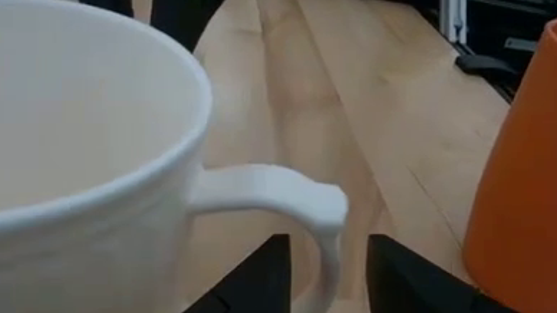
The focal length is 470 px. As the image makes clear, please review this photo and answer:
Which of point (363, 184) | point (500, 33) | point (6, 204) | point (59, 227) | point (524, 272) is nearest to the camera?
point (59, 227)

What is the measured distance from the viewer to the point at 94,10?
0.121m

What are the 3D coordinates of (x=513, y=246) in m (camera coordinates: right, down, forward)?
(0.090, 0.034, 0.173)

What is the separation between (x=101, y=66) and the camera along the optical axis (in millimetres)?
125

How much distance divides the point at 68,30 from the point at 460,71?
1.180 ft

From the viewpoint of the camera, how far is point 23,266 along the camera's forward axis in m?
0.071

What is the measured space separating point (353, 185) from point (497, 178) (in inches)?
3.11

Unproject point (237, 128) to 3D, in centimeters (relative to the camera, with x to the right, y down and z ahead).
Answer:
(-2.3, -1.6, 26.5)

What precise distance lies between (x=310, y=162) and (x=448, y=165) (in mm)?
88

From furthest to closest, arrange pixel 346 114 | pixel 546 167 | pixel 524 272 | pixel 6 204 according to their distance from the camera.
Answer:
pixel 346 114
pixel 524 272
pixel 546 167
pixel 6 204

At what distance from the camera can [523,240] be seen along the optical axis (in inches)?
6.65

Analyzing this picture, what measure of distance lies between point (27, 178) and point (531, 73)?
0.164 metres

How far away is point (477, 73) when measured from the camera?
1.322 ft

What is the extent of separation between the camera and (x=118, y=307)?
8.9 cm

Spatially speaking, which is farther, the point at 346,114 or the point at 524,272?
the point at 346,114

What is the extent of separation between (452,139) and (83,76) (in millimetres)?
241

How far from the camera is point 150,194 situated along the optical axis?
8.1 cm

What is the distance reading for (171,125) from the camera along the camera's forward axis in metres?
0.109

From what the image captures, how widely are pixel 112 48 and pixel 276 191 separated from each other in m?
0.061

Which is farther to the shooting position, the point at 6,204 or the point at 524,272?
the point at 524,272

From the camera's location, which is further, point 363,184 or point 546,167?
point 363,184

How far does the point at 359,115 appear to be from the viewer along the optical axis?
30.5cm

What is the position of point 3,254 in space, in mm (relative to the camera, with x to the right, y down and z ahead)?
(-40, 14, 68)
